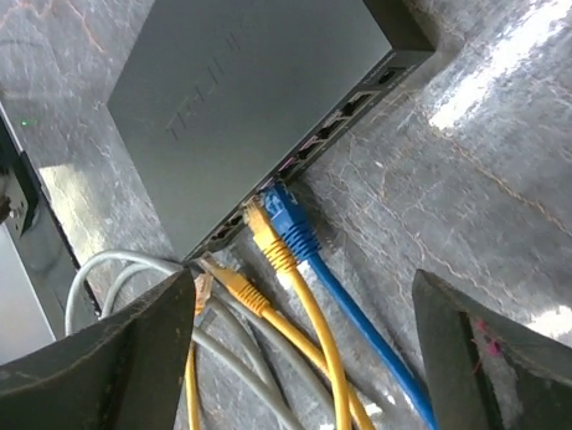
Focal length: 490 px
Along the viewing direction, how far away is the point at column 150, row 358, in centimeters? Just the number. 10.9
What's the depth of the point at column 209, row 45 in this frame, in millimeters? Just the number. 199
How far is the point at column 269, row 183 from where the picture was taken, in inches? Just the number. 7.8
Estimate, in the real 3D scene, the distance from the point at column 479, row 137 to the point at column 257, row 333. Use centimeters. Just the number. 15.9
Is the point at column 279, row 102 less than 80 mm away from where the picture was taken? no
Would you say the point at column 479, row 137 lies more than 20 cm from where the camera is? no
